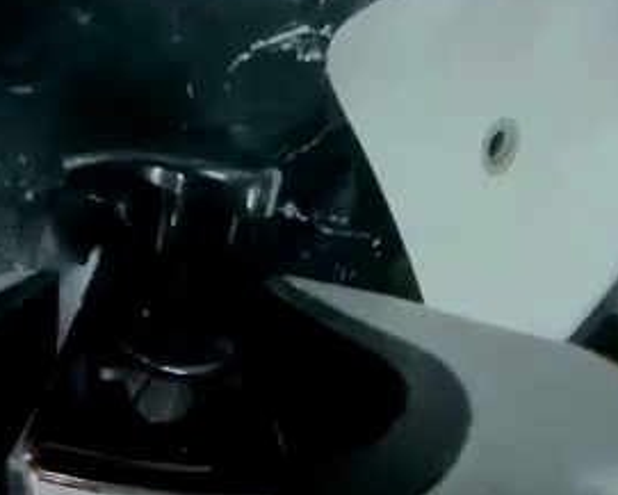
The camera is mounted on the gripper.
Estimate the camera's range to the spot at pixel column 329, row 124. [inches] Round it. Say it as you would aloud.
Answer:
Five inches.
From the camera, how far is the spot at pixel column 286, row 172 (inches)? Round it. Say it as you would aloud.
Answer:
Five inches.
Nearer to camera: the spot at pixel column 290, row 58, or the spot at pixel column 96, row 44?
Answer:
The spot at pixel column 96, row 44.
